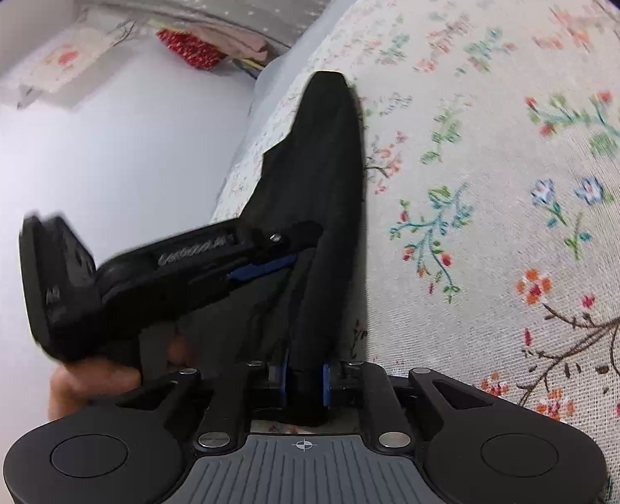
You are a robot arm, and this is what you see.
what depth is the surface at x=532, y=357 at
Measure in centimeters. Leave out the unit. 7.0
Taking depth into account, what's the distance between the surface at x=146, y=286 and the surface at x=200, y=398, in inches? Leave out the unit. 3.4
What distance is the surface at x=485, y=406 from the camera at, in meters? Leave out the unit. 0.058
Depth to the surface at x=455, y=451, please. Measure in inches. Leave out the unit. 1.8
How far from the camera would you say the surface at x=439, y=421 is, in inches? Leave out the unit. 2.3
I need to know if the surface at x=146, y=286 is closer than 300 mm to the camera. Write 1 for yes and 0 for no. 1
